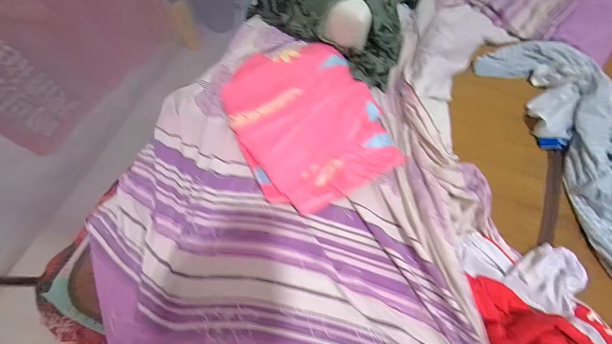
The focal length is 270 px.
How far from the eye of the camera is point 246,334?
495mm

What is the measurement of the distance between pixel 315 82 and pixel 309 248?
0.410 meters

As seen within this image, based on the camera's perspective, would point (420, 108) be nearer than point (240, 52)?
Yes

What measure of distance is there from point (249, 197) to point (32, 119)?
0.891m

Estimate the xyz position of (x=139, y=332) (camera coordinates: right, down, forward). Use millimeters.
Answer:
(-286, 276, 456)

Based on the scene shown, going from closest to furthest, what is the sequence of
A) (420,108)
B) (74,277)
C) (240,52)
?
(74,277), (420,108), (240,52)

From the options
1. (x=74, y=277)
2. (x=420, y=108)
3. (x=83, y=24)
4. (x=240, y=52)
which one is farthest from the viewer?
(x=83, y=24)

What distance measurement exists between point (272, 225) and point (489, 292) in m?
0.478

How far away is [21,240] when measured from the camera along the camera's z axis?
3.326 ft

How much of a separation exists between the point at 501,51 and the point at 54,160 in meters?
1.644

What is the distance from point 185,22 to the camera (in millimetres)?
1312

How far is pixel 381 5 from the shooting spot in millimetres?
700

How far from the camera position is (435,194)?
0.598m

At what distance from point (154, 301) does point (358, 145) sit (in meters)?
0.522

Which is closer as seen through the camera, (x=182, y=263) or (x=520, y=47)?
(x=182, y=263)

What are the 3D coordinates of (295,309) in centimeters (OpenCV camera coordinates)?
(-2.0, 27.0, 52.0)

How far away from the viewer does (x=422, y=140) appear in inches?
25.41

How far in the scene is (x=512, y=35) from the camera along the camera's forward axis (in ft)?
2.727

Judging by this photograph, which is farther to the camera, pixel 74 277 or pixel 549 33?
pixel 549 33

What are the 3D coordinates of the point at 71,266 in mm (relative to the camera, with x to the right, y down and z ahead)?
(-455, 184, 515)

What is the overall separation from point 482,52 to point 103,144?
1.530m

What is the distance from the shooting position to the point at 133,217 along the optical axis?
0.549 m

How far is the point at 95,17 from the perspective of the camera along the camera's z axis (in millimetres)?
987
